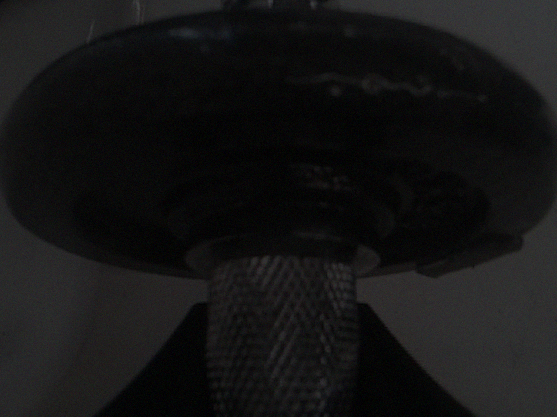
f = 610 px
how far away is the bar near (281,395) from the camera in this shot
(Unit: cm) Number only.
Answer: 7.9
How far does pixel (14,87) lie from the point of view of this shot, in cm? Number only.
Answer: 19.9
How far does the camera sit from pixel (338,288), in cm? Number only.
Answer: 8.5
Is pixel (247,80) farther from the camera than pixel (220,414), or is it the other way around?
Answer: pixel (220,414)
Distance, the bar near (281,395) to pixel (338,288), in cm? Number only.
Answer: 1.6
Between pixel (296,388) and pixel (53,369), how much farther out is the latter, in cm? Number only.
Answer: 8.7
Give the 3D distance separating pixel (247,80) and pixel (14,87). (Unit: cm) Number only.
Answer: 16.5
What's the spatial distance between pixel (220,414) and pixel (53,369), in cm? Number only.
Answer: 10.1
